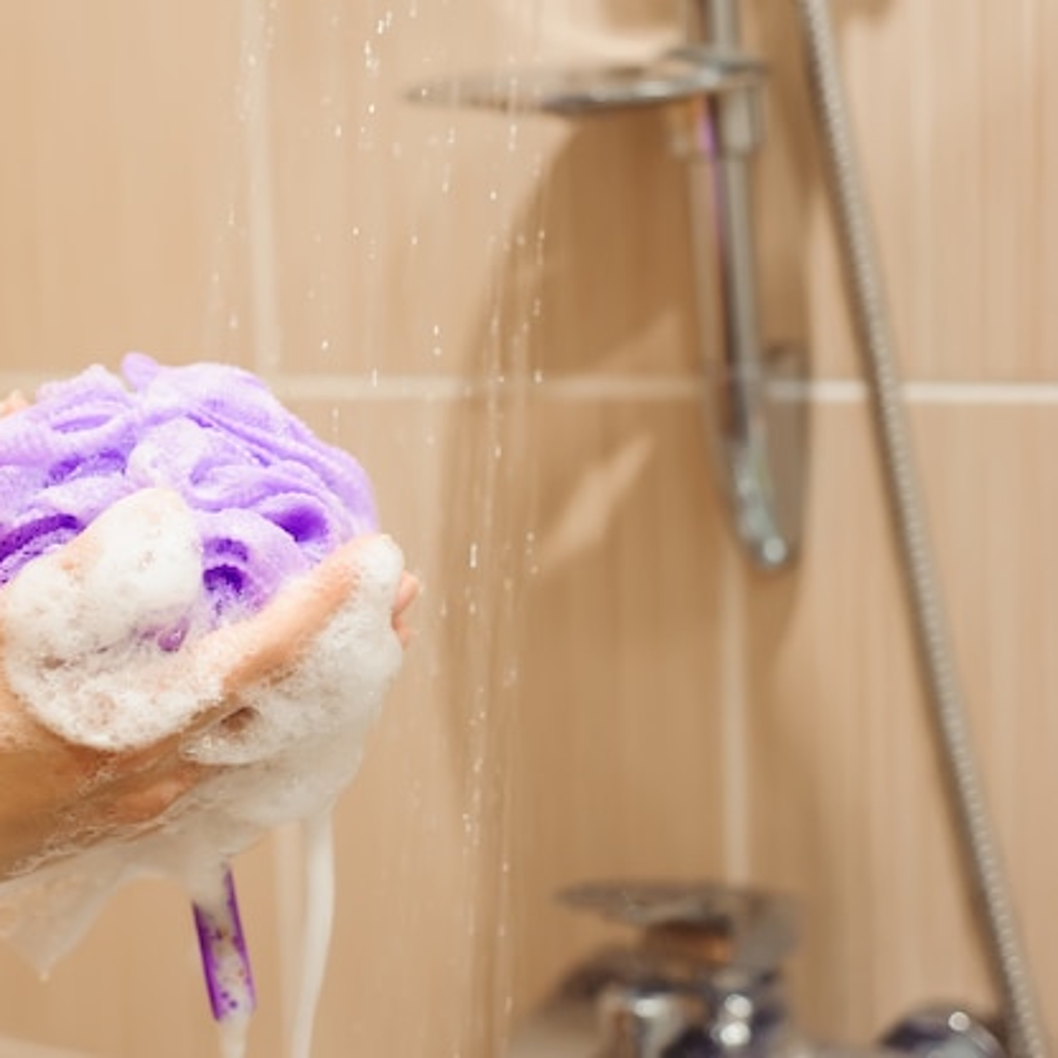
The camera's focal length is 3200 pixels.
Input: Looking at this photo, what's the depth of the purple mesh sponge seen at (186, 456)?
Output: Roughly 872 millimetres from the viewpoint.
